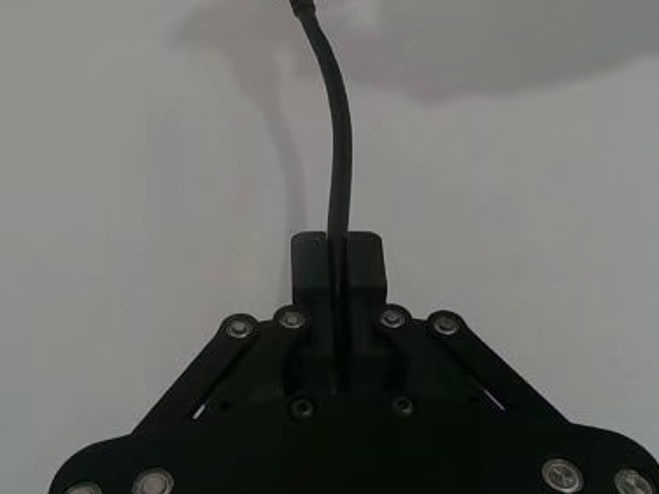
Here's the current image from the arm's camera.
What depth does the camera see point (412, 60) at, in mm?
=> 263 millimetres.
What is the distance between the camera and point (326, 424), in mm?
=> 115 millimetres.
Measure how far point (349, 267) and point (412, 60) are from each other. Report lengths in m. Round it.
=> 0.13 metres.
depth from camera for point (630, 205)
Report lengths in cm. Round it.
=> 22 centimetres.
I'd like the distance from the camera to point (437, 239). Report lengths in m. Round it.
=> 0.22 metres.
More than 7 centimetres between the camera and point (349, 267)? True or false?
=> True.
